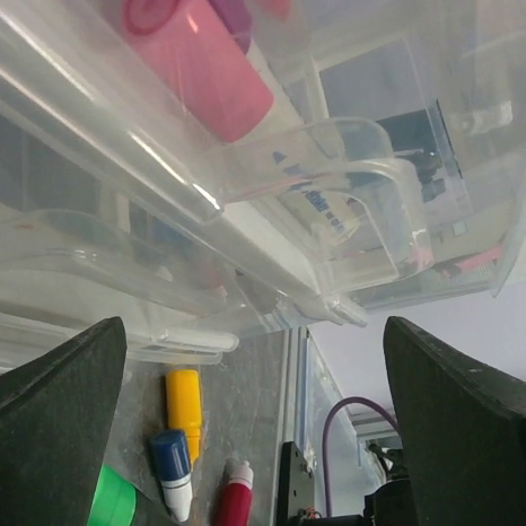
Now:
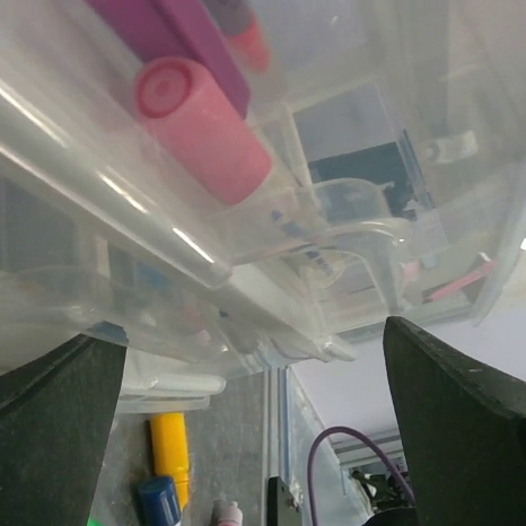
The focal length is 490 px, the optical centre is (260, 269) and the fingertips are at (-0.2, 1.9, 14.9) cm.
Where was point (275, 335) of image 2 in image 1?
[288, 291]
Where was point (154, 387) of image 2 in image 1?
[165, 340]
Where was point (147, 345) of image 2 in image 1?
[159, 297]
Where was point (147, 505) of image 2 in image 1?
[158, 455]
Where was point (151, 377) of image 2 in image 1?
[162, 330]
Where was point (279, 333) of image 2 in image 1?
[289, 287]
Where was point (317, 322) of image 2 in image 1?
[327, 280]
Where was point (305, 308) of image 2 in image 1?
[314, 264]
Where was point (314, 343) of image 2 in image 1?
[322, 300]
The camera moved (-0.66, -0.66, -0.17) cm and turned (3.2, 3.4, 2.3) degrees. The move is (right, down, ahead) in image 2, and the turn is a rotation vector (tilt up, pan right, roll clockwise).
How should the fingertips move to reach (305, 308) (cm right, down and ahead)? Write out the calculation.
In image 1: (314, 264)
Lens distortion: small
With the camera's turn undone = (314, 264) rotated by (-3.2, -3.4, -2.3) degrees = (285, 290)
Disparity in x = 285 - 305 = -20 px
Pixels from centre = 285 - 260 = 25 px
Depth = (focal length × move right - pixels from centre × move ahead) / disparity = (490 × (-0.66) - 25 × (-0.17)) / (-20) = (-323.4 - (-4.25)) / (-20) = -319.15 / (-20) = 16.0 cm
Right of the camera = (x - centre x) × depth / focal length = (305 - 260) × 16.0 / 490 = 1.5 cm
Down from the camera = (y - centre y) × depth / focal length = (308 - 269) × 16.0 / 490 = 1.3 cm
From the fingertips = (right, down, depth) - fingertips = (1.5, 1.3, 16.0) - (-0.2, 1.9, 14.9) = (1.7, -0.6, 1.1) cm
Between the fingers? maybe
